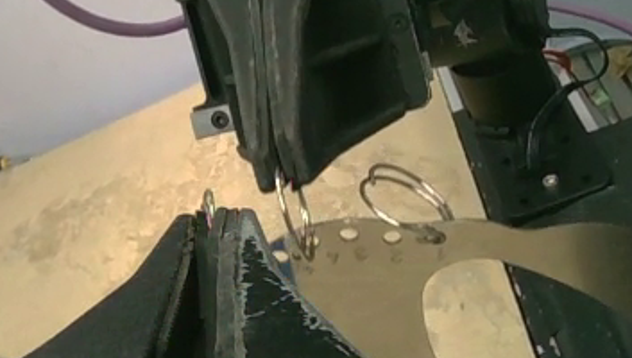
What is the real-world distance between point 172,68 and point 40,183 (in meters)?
0.20

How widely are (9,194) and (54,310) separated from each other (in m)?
0.23

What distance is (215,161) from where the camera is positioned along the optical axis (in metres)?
0.71

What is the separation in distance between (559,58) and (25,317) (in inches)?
19.51

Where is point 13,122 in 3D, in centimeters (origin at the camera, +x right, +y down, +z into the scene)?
(-36.8, -6.8, 91.1)

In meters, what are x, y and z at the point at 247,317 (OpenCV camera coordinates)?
(-0.009, 0.017, 0.096)

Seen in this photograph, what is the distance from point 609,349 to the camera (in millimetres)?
434

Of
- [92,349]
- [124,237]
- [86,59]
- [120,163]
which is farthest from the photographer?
[86,59]

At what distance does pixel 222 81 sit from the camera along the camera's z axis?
0.832ft

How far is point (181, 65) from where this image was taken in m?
0.87

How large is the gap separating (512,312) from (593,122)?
15.0 centimetres

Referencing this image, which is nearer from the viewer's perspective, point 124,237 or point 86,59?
point 124,237

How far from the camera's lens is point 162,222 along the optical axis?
0.68 meters

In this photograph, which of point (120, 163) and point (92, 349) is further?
point (120, 163)

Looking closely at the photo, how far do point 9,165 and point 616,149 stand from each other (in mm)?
697

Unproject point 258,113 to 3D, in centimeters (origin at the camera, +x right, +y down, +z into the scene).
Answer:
(-1.3, -1.5, 17.5)

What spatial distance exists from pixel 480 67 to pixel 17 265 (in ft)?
1.58

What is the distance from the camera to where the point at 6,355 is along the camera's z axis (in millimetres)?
653

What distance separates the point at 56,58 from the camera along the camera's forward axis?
0.85 metres

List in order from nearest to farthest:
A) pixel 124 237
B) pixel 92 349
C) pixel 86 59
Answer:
pixel 92 349 < pixel 124 237 < pixel 86 59

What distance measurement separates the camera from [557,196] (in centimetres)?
50.6

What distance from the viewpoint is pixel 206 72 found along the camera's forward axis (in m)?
0.26
